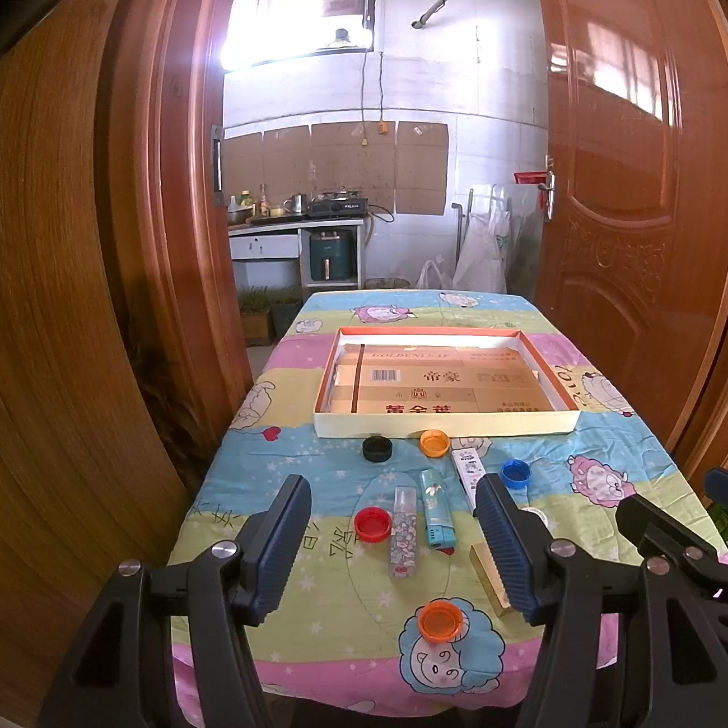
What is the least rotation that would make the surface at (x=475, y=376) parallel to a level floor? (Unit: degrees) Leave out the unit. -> 2
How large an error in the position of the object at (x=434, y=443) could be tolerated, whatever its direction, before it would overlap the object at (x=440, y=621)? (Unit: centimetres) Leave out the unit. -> 16
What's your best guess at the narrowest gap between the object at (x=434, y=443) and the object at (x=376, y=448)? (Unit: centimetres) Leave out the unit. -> 3
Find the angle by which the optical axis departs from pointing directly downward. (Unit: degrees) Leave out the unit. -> 61
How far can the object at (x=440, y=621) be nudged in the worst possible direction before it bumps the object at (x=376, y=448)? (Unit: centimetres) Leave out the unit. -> 16
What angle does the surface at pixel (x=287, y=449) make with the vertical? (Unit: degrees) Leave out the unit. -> 90
